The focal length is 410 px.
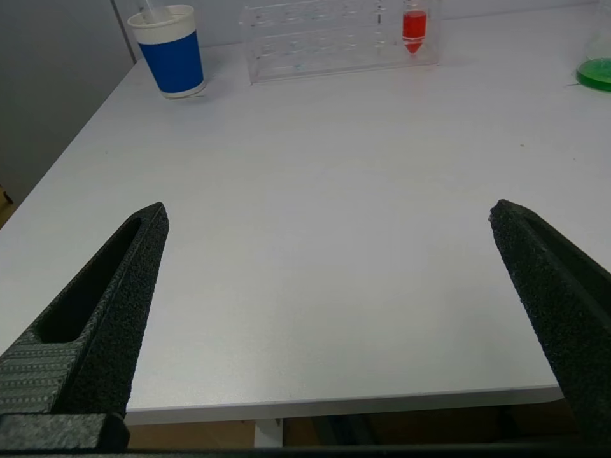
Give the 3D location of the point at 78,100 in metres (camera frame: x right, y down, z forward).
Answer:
(-0.436, -0.246, 0.777)

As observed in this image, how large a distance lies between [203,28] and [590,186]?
58.7 cm

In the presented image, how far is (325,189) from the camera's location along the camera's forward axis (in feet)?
1.114

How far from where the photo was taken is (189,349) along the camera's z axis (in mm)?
245

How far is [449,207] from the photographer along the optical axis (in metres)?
0.307

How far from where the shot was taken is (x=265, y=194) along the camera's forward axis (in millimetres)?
343

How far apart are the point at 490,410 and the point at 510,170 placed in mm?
194

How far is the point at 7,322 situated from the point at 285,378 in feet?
0.657

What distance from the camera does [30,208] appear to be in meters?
0.372

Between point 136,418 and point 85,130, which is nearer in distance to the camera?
point 136,418

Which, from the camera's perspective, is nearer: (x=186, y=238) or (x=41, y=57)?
(x=186, y=238)

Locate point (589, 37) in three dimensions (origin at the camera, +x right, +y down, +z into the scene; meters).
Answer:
(0.283, -0.190, 0.405)

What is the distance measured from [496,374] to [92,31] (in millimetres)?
767

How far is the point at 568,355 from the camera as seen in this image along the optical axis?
3.41 inches

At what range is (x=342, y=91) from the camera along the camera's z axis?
0.466 metres

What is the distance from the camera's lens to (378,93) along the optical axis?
1.480 ft

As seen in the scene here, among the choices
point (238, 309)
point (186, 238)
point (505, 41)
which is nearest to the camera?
point (238, 309)

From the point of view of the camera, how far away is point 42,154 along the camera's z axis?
34.93 inches

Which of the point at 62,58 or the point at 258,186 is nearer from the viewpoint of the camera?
the point at 258,186

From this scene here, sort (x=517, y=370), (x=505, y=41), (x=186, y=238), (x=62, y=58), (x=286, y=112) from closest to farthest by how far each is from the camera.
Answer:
(x=517, y=370) < (x=186, y=238) < (x=286, y=112) < (x=505, y=41) < (x=62, y=58)

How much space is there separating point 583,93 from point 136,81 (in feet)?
1.764

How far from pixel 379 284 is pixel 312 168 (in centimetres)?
13.9

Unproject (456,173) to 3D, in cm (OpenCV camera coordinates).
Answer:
(12.3, -4.5, 33.5)
